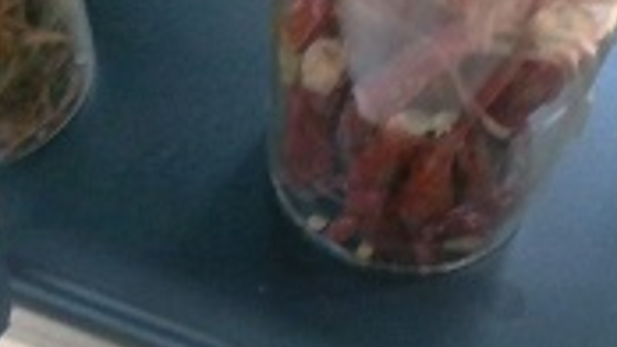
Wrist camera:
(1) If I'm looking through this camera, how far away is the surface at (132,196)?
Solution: Roughly 7.1 in.
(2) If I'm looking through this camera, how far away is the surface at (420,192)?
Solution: Roughly 6.0 in.
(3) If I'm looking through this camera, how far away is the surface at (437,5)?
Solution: Roughly 4.5 in.
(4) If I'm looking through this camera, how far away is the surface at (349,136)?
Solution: Roughly 5.7 in.
